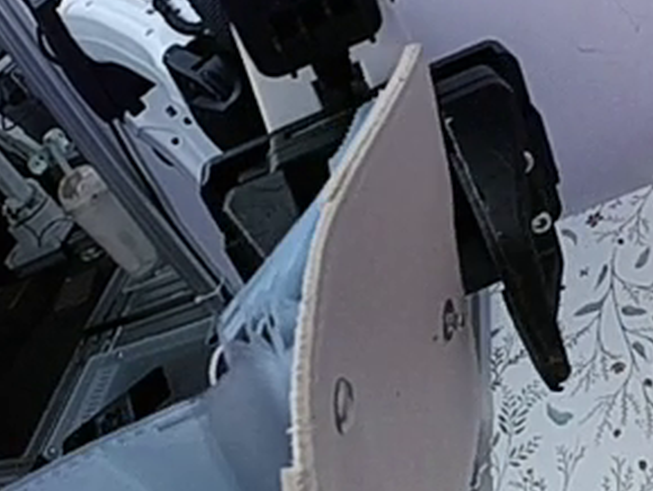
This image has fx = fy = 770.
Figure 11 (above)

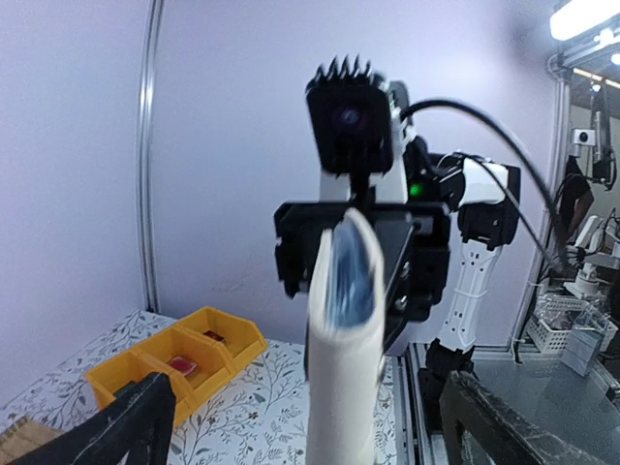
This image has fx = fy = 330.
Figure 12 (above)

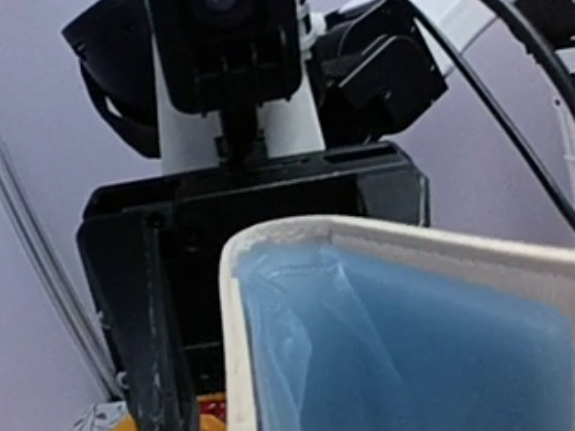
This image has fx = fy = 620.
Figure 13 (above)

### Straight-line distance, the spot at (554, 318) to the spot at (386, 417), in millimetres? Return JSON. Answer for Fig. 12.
{"result_mm": 618}

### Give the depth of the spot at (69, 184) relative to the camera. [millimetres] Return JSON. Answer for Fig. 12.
{"result_mm": 572}

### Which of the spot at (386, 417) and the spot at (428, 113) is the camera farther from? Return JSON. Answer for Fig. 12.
{"result": "spot at (428, 113)"}

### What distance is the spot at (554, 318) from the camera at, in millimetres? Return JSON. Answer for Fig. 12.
{"result_mm": 749}

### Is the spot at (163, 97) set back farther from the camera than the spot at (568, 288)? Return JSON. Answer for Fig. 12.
{"result": false}

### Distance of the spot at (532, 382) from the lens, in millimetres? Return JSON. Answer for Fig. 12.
{"result_mm": 592}

